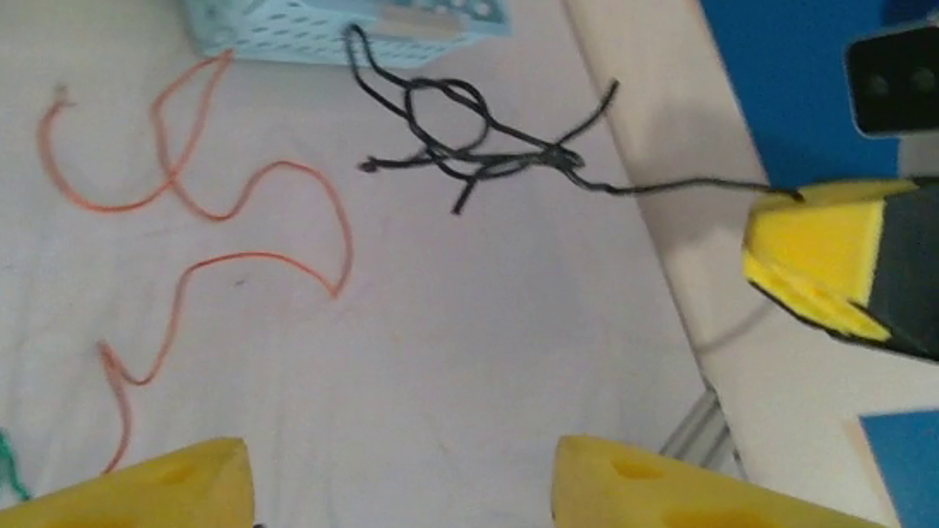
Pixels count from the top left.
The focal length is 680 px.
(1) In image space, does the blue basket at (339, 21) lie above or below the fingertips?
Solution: above
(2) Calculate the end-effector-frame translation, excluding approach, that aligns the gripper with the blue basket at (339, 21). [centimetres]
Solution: left 3.1cm, then up 1.2cm
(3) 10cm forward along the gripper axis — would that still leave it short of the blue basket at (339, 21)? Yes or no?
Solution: yes
